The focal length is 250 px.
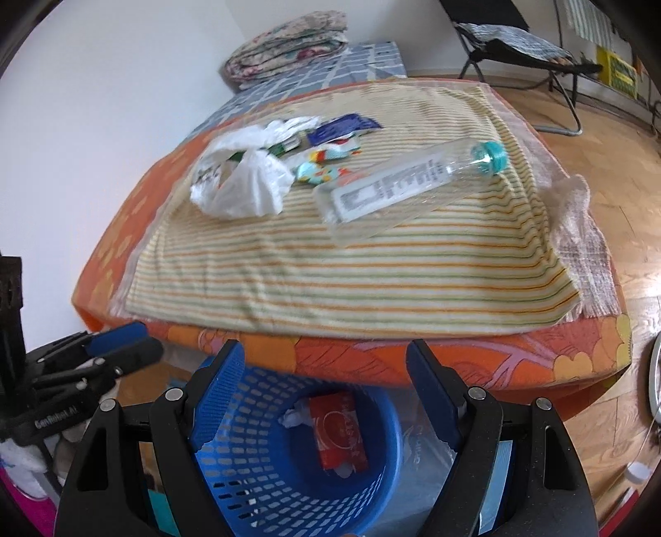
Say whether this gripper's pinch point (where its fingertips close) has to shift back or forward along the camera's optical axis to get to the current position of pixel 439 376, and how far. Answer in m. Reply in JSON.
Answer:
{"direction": "back", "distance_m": 0.049}

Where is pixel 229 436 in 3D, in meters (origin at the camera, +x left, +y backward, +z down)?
(0.135, -0.286, 0.227)

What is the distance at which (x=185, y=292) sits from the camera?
25.3 centimetres

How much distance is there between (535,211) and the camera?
0.518ft

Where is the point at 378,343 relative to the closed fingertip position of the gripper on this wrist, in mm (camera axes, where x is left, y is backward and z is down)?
(-36, -39, 11)

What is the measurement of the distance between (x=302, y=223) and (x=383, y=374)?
15.5 centimetres

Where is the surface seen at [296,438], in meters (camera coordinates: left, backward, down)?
(0.051, -0.381, 0.290)

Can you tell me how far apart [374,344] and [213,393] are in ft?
0.383

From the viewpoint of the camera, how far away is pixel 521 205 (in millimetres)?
166

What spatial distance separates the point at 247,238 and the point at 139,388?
2.445ft

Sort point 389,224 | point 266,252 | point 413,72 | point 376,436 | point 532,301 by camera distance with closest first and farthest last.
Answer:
point 532,301 < point 389,224 < point 266,252 < point 376,436 < point 413,72

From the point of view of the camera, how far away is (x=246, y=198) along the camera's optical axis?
23.7 cm

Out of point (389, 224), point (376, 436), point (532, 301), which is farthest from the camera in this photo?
point (376, 436)

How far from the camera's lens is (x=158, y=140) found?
0.820 metres

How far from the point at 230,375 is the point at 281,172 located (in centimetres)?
20.5

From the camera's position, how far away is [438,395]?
7.4cm

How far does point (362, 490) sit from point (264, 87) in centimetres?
145.4

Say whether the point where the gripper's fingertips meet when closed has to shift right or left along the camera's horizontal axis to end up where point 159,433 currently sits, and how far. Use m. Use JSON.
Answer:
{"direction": "left", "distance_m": 0.050}

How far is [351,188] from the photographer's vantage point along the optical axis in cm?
21.1

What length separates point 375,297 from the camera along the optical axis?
0.184 meters

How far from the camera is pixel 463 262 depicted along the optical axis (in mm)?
174

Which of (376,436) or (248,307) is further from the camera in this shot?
(376,436)

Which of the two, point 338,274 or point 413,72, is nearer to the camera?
point 338,274

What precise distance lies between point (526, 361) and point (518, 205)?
5.14 inches

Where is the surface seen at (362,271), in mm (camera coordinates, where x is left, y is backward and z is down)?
(-29, -198, -3)

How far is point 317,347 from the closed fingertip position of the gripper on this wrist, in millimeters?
55

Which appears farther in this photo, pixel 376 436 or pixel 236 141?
pixel 376 436
